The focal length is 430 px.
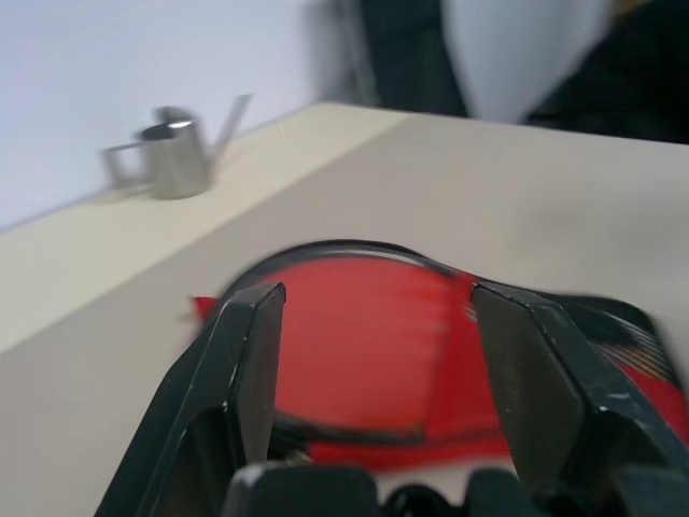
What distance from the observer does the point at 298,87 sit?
80.0 centimetres

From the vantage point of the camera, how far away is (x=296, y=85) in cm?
79.6

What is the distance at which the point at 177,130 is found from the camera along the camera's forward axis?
504mm

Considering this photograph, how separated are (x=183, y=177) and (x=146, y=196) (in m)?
0.06

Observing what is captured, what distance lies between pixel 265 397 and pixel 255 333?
0.044 ft

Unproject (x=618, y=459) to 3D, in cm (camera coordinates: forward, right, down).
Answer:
(6.1, 4.0, 2.9)

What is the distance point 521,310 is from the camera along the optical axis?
0.08 m

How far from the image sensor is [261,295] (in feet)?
0.28

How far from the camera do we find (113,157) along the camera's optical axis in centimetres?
56.7

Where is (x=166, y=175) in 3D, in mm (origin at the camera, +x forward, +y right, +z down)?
(517, -219, -106)

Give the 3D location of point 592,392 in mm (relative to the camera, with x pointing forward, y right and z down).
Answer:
(61, 36, 19)

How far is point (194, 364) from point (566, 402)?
57 millimetres

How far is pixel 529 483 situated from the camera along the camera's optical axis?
7.4 centimetres

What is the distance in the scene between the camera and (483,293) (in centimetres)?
9.7

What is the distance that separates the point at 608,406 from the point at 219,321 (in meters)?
0.06

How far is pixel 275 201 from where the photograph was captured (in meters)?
0.49

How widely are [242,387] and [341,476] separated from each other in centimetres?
2.0

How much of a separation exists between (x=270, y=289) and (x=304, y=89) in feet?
2.61
